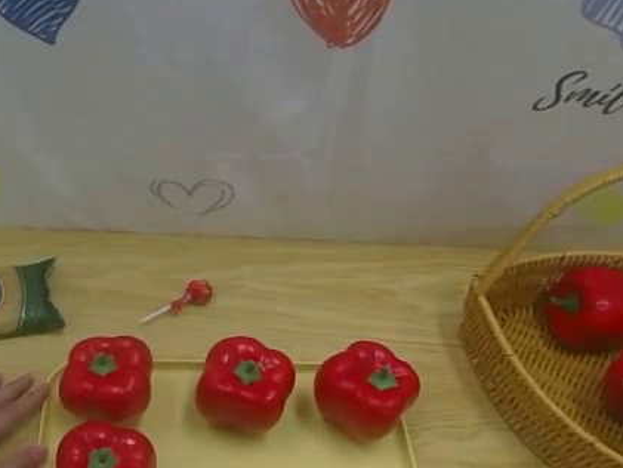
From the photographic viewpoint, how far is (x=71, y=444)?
45.6 cm

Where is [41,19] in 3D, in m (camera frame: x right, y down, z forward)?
(-0.191, -0.172, 0.472)

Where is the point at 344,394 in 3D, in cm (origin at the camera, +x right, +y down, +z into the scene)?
(2.4, 13.6, 53.8)

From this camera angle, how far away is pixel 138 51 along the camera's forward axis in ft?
1.636

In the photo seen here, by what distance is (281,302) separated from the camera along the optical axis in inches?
27.38

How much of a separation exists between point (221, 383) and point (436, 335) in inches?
10.45

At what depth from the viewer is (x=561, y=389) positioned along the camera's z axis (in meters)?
0.676

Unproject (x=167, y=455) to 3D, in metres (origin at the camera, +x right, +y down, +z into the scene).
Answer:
(-0.116, 0.203, 0.549)

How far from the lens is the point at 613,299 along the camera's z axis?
0.675m

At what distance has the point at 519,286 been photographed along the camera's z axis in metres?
0.690

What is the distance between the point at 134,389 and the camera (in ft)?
1.637

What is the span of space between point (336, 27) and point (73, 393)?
348mm

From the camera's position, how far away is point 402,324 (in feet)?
2.325

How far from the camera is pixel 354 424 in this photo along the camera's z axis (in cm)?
55.2

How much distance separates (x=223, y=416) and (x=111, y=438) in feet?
0.321
